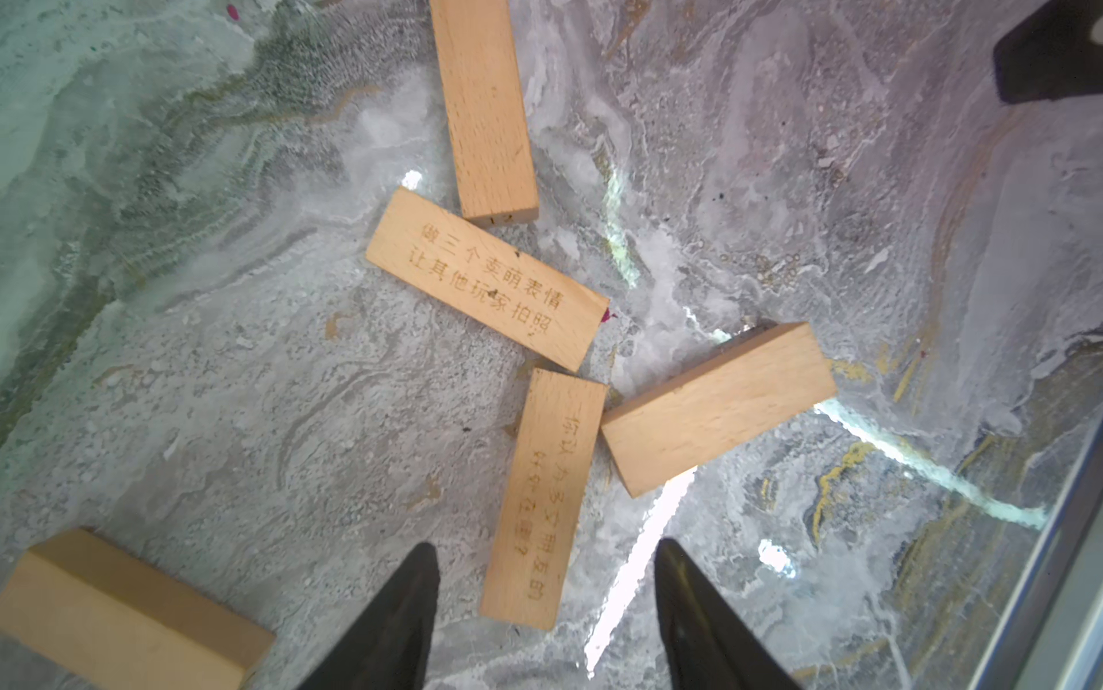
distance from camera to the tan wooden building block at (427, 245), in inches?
Close to 4.7 inches.
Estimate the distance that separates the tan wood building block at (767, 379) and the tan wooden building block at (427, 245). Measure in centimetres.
Roughly 11.6 centimetres.
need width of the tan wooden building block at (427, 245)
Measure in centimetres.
Around 2.4 centimetres, I'd say.
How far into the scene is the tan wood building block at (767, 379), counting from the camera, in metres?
Somewhere near 0.125 metres.
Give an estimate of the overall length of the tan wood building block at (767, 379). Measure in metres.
0.074 metres.
